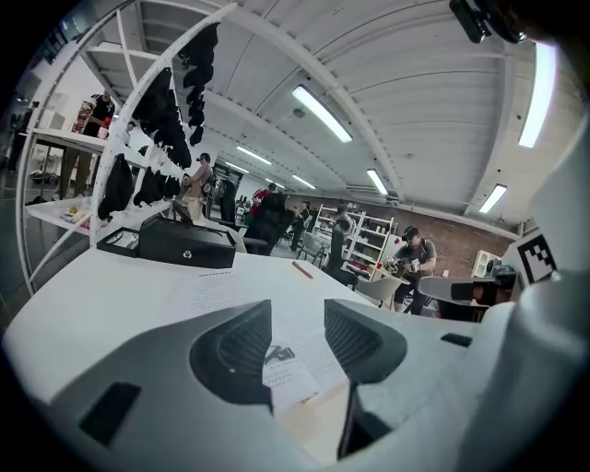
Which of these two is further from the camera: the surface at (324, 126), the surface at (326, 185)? surface at (326, 185)
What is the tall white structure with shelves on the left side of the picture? It is a white shelving rack with black items hanging from it.
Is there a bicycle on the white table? No, there isn't.
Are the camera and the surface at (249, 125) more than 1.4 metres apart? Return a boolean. true
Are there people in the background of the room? Yes, several people can be seen in the background.
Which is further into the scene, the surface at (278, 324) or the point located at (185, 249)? point located at (185, 249)
